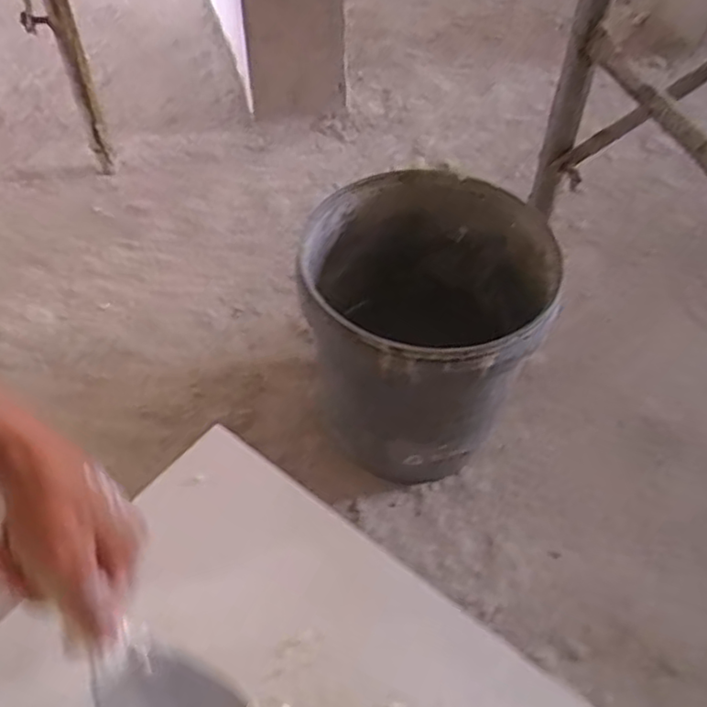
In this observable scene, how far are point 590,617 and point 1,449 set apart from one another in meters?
0.775

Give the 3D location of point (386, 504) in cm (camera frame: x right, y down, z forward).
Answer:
(4.6, 21.2, 96.8)

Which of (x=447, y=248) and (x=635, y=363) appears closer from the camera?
(x=447, y=248)

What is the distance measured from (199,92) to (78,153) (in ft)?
1.066

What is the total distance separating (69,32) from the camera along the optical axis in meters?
1.232

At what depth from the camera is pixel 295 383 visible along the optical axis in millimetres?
1101

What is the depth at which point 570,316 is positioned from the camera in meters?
1.249

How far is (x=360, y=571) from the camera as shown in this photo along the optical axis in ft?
1.786

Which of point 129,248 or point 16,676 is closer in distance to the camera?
point 16,676

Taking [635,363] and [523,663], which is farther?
[635,363]

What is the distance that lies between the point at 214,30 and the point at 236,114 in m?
0.420

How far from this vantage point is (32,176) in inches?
57.07

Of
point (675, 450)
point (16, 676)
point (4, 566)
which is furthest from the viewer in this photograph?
point (675, 450)

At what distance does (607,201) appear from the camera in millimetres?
1443

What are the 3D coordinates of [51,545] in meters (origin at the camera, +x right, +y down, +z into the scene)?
(-0.167, 0.106, 0.382)

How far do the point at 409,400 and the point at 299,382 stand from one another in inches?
14.03

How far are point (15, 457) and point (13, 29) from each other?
1.874 meters

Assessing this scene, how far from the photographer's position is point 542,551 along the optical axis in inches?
36.89

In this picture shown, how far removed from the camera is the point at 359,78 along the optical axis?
172.6 centimetres

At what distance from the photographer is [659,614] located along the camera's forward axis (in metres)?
0.896

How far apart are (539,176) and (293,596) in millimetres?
741

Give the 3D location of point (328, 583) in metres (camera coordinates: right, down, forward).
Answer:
(-0.020, 0.181, 0.540)

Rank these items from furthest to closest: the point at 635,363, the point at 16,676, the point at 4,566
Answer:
1. the point at 635,363
2. the point at 16,676
3. the point at 4,566
